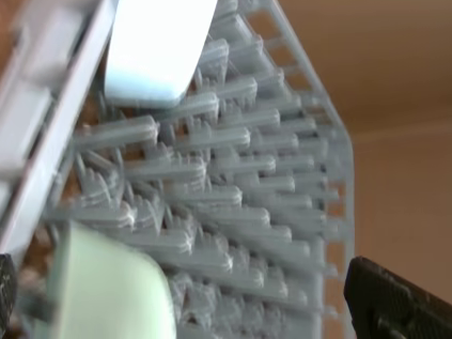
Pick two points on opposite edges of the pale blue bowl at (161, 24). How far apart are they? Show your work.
True size ≈ 5.0 cm
Edge pixels: (114, 16), (205, 39)
Apparent size = √((205 - 114)² + (39 - 16)²) = 94 px
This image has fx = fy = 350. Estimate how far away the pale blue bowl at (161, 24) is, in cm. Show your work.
Depth = focal length · true size / apparent size = 350 · 5.0 / 94 = 18.6 cm
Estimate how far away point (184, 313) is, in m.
0.319
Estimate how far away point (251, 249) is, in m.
0.424
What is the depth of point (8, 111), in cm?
17.6
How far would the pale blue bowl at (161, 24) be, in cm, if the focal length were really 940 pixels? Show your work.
Depth = focal length · true size / apparent size = 940 · 5.0 / 94 = 50.0 cm
